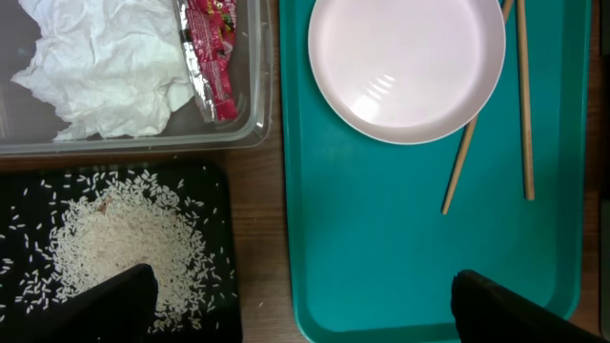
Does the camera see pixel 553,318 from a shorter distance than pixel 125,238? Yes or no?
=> Yes
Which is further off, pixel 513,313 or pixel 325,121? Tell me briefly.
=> Pixel 325,121 is the more distant one.
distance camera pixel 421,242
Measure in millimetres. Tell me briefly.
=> That's 321 mm.
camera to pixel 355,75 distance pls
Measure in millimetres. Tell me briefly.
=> Approximately 299 mm.
